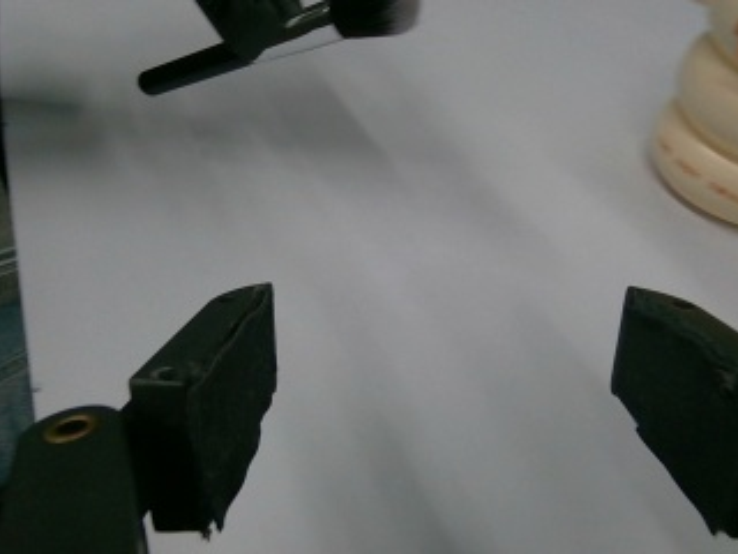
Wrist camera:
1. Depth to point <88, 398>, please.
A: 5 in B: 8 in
B
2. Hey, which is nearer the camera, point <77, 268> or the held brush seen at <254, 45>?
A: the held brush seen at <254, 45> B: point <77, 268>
A
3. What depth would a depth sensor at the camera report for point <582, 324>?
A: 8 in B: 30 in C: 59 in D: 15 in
A
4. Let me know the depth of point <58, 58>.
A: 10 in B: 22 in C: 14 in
C
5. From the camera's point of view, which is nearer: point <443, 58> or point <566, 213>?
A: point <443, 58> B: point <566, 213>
B
